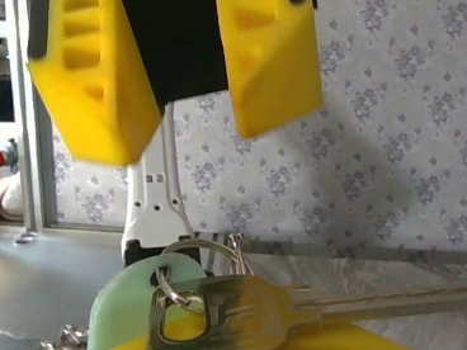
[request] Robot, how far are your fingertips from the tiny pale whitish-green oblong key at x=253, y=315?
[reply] roughly 13 mm
